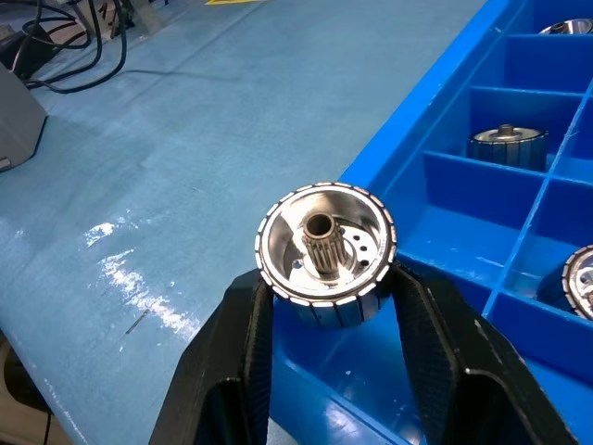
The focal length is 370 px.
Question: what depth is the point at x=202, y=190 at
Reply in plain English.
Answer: The distance between the camera and the point at x=202, y=190 comes out to 28.6 centimetres.

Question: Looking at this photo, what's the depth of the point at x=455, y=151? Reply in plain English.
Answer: From the viewpoint of this photo, the point at x=455, y=151 is 19.6 centimetres away.

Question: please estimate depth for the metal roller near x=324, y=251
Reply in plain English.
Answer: From where the picture was taken, the metal roller near x=324, y=251 is about 9.4 centimetres away.

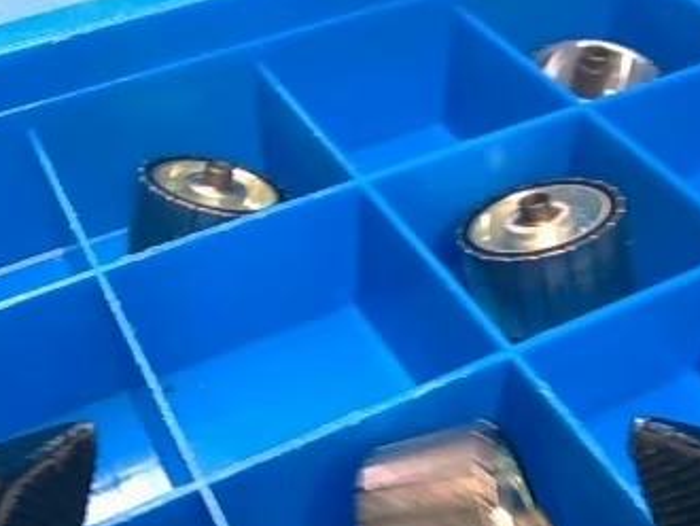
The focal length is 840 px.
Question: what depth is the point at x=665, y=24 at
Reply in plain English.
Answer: The distance between the camera and the point at x=665, y=24 comes out to 22.1 centimetres.

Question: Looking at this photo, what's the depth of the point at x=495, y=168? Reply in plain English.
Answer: From the viewpoint of this photo, the point at x=495, y=168 is 18.2 centimetres away.

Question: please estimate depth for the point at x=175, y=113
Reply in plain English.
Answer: From where the picture was taken, the point at x=175, y=113 is about 18.8 centimetres away.

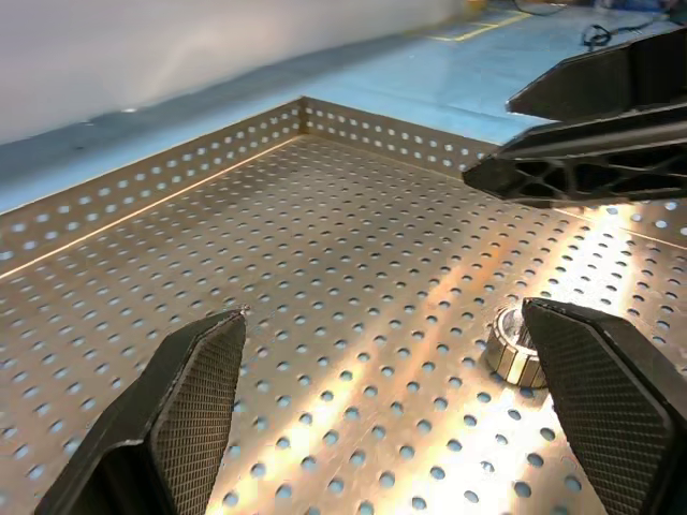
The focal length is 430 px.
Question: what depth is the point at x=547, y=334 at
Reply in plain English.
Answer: The distance between the camera and the point at x=547, y=334 comes out to 9.4 centimetres.

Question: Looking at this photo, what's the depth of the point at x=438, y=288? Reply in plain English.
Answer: From the viewpoint of this photo, the point at x=438, y=288 is 26.8 centimetres away.

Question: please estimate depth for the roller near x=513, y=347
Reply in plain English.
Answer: From where the picture was taken, the roller near x=513, y=347 is about 20.3 centimetres away.

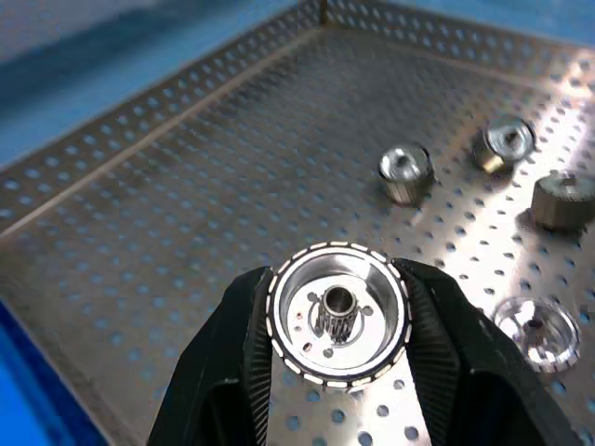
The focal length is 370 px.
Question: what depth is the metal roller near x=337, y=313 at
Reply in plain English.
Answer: The distance between the camera and the metal roller near x=337, y=313 comes out to 8.9 centimetres.

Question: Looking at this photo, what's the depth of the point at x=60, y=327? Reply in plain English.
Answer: From the viewpoint of this photo, the point at x=60, y=327 is 26.2 centimetres away.

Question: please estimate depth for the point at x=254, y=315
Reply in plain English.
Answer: From where the picture was taken, the point at x=254, y=315 is about 8.1 centimetres away.

